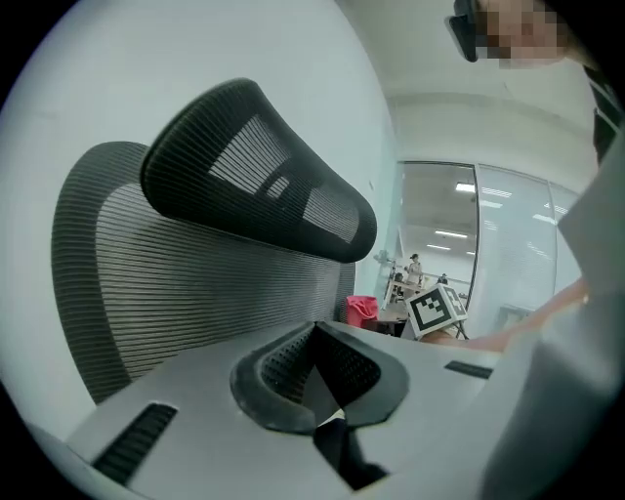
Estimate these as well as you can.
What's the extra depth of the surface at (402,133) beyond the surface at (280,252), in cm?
124.7
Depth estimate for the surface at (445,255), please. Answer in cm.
526.0
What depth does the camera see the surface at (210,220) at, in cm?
12.4
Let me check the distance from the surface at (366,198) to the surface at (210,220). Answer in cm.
81.5
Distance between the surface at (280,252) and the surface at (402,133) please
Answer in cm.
233.9
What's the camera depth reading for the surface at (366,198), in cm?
78.5
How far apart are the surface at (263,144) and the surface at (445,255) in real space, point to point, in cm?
784.1
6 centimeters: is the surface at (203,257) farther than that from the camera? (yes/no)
yes
